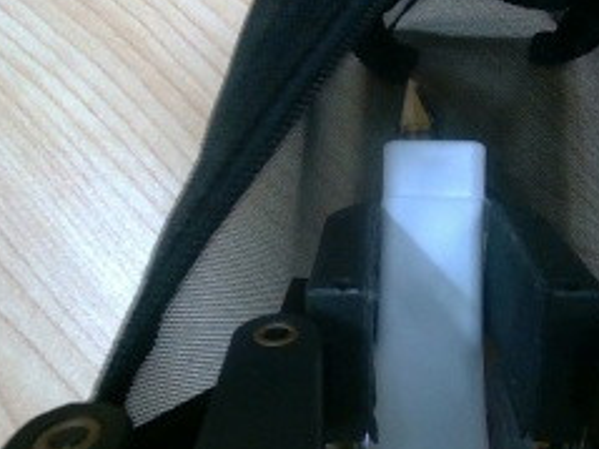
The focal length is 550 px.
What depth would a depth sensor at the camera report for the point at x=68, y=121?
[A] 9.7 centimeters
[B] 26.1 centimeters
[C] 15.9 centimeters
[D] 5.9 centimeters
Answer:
C
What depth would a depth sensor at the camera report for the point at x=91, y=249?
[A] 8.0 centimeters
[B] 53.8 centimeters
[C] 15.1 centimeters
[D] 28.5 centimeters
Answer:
C
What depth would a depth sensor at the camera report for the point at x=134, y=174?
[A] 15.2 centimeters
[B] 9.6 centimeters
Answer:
A
